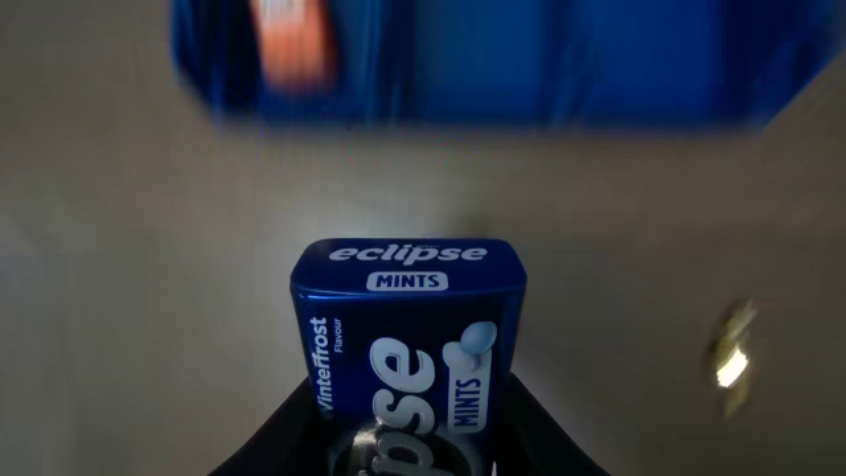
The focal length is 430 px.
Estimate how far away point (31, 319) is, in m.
0.289
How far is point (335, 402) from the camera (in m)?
0.070
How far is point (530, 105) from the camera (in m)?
0.254
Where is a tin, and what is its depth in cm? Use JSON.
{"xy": [411, 329], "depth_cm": 6.4}
